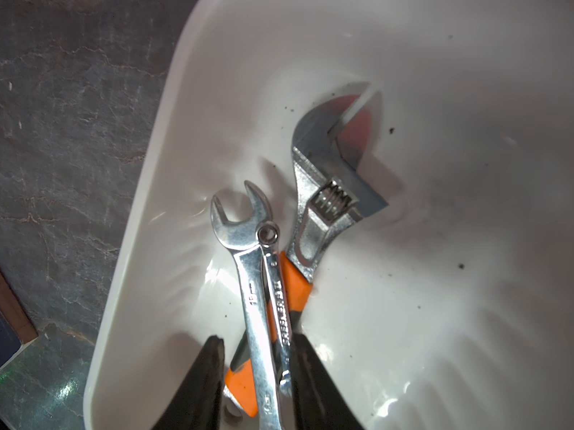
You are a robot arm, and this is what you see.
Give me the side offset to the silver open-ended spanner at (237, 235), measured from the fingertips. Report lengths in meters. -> Left 0.010 m.
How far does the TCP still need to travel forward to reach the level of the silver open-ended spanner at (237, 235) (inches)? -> 2.2 in.
